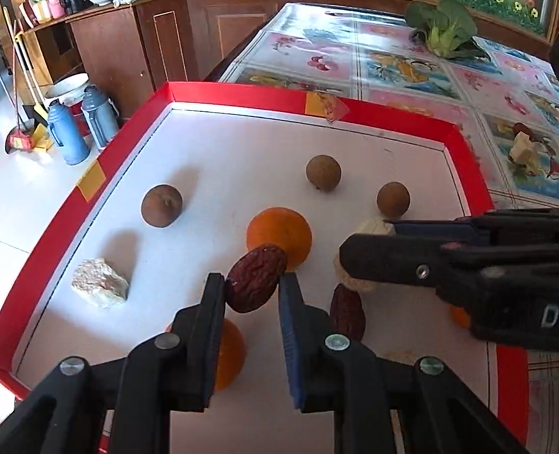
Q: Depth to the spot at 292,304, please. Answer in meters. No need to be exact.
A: I'd say 0.10 m.
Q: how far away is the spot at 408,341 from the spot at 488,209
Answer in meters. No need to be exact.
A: Estimated: 0.10 m.
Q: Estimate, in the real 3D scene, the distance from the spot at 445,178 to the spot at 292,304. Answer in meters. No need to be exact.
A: Close to 0.18 m.
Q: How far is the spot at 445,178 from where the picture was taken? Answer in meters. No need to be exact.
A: Roughly 0.21 m from the viewpoint.
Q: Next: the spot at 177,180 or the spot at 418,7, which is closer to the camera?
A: The spot at 177,180 is closest.
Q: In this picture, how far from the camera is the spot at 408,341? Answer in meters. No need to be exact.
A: I'd estimate 0.14 m.
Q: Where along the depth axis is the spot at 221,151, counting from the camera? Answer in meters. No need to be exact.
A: About 0.22 m.
